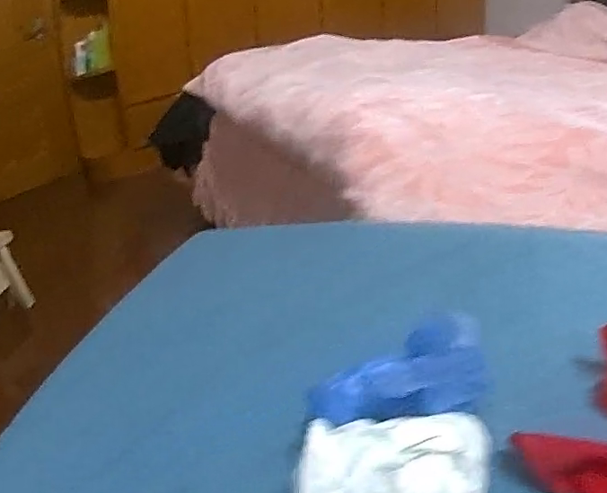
1. Is point (59, 58) or is point (416, 48) the farther one from the camera?
That would be point (59, 58).
2. Is point (452, 140) or is point (34, 315) the farther one from the camera?
That would be point (34, 315).
3. Is point (87, 350) or is point (557, 110) the farther one from the camera?
That would be point (557, 110).
4. I'd like the distance from the camera to point (361, 98). A rough figure will do.
I'd estimate 743 millimetres.
5. dist point (34, 315) to point (416, 48)? A rough figure will do.
Roughly 1504 millimetres.
6. What's the spatial distance between point (557, 110) and point (59, 58)? A rough figure will do.
My estimate is 3068 millimetres.
